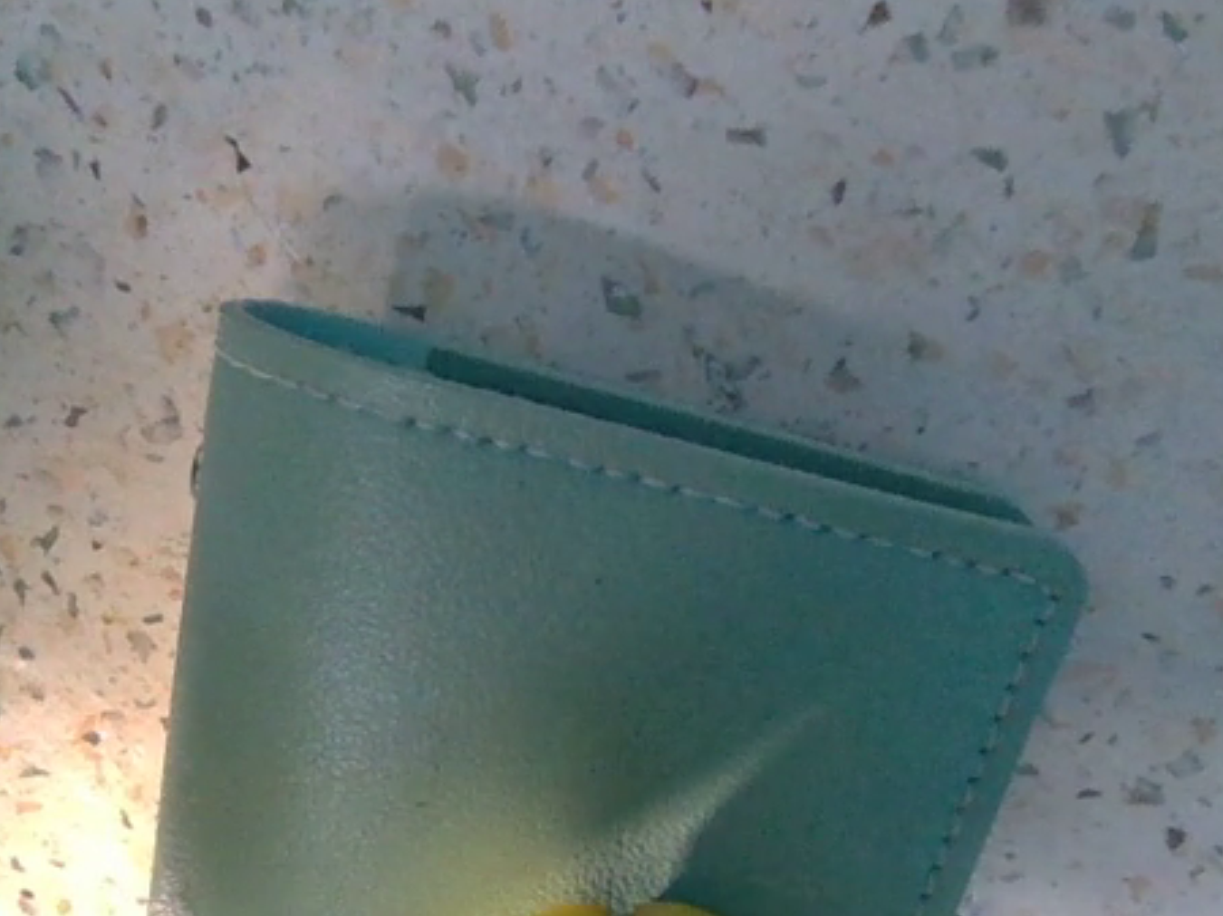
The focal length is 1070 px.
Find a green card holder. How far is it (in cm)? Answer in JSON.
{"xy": [542, 640], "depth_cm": 8.6}
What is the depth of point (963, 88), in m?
0.088
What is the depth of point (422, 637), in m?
0.087
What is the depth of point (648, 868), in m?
0.092
